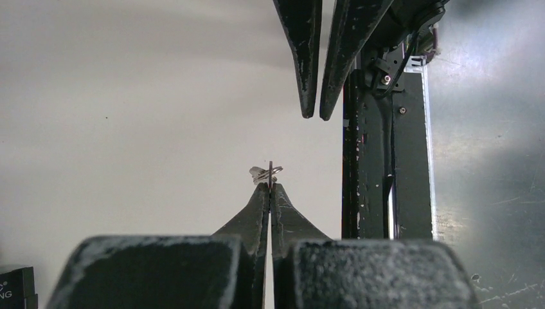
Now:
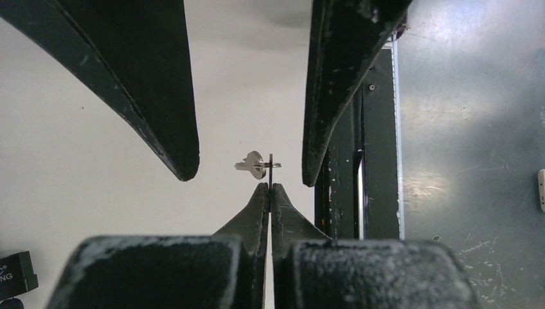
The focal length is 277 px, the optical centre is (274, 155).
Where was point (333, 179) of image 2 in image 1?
[361, 205]
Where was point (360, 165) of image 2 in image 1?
[391, 191]
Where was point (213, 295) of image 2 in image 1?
on the gripper
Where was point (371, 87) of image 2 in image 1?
[402, 110]
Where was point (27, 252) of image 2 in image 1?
[31, 268]
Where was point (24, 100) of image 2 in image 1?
[48, 107]
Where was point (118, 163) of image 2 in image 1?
[137, 176]
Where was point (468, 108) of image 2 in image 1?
[503, 136]
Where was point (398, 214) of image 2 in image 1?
hidden
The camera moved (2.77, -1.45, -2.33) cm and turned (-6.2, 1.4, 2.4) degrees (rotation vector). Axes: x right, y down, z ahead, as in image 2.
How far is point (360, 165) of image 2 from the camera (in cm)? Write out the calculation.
In image 1: (391, 191)
Lens distortion: small
Corrected for the turn = (391, 191) rotated by (6.2, -1.4, -2.4) degrees = (383, 156)
Parallax in x = 383 - 360 = 23 px
Pixels from centre = 383 - 274 = 109 px
Depth = (focal length * move right - pixels from centre * move ahead) / parallax = (277 * 2.77 - 109 * (-2.33)) / 23 = (767.29 - (-253.97)) / 23 = 1021.26 / 23 = 44.4 cm
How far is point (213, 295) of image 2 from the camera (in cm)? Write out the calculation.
In image 1: it moves with the camera, so can't triangulate
Estimated depth ≈ 3.1 cm
